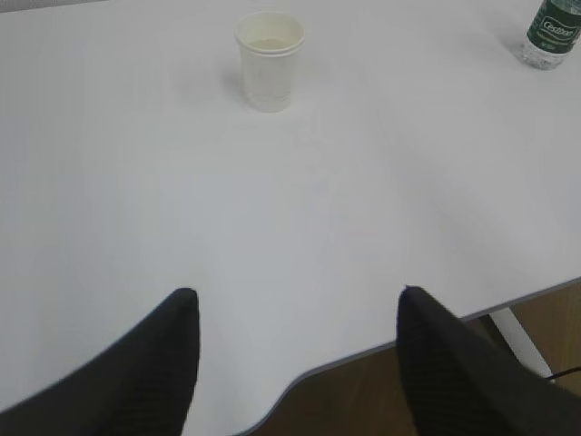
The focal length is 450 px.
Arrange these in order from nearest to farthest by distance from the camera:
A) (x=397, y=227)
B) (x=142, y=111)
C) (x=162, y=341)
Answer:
(x=162, y=341) → (x=397, y=227) → (x=142, y=111)

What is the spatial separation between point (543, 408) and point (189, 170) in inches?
16.69

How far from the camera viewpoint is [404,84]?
56.8cm

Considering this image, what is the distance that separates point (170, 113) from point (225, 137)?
0.246ft

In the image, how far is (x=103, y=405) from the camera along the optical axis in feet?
0.238

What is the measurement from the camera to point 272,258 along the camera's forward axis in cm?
40.4

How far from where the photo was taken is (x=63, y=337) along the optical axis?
1.153 ft

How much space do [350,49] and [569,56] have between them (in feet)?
0.992

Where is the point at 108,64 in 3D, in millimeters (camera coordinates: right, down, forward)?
(-227, -172, 560)

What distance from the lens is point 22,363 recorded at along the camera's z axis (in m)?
0.337

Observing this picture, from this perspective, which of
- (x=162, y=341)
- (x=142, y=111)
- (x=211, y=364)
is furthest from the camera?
(x=142, y=111)

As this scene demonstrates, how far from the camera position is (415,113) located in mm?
536

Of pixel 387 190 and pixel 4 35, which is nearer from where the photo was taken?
pixel 387 190

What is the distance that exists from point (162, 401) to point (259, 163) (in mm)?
390

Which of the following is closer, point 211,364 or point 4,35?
point 211,364

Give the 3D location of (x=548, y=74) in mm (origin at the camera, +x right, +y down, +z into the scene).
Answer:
(340, -170, 593)

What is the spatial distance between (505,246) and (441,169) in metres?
0.104

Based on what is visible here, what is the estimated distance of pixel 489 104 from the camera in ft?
1.805

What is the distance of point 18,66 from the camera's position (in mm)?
547

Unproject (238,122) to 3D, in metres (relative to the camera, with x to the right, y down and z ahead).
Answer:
(-0.060, -0.093, 0.512)

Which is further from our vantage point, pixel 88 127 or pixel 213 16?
pixel 213 16

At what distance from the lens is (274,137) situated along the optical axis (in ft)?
1.636

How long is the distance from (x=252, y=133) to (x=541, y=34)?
0.393 metres
